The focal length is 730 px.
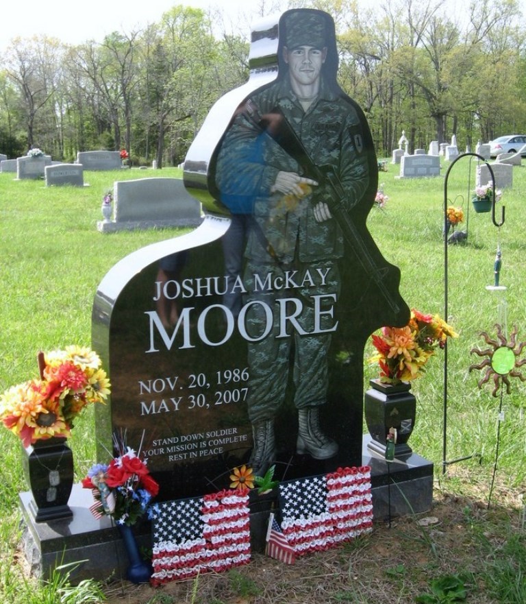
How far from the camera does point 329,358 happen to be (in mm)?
3738

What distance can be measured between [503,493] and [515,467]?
0.27 metres

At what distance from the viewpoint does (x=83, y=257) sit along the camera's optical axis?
9898 mm

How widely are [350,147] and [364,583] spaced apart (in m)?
2.05

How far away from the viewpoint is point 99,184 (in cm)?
1989

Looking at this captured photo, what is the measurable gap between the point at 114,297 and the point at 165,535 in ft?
3.57

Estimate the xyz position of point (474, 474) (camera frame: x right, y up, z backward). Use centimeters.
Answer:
(123, -100, -421)

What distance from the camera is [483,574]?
3.27 m

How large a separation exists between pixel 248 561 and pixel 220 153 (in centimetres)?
190

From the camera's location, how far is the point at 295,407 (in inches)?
146

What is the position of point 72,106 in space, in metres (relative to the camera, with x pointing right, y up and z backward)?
(-15.28, 15.69, -58.34)

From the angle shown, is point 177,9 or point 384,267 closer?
point 384,267

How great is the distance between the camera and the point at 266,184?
338cm

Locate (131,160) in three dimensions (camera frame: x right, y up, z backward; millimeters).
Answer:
(-7674, 8296, -42469)

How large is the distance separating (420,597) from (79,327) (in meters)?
4.32

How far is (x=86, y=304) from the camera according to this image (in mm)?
7441

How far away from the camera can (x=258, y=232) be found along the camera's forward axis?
342 centimetres

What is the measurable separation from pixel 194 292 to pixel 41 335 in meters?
3.45

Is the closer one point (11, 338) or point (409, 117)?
point (11, 338)

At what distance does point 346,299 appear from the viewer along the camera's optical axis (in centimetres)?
374

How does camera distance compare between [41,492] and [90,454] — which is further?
[90,454]

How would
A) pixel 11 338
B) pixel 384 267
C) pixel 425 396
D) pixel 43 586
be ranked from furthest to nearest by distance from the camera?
pixel 11 338, pixel 425 396, pixel 384 267, pixel 43 586

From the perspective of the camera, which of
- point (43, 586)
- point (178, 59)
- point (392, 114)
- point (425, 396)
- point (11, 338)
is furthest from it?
point (392, 114)
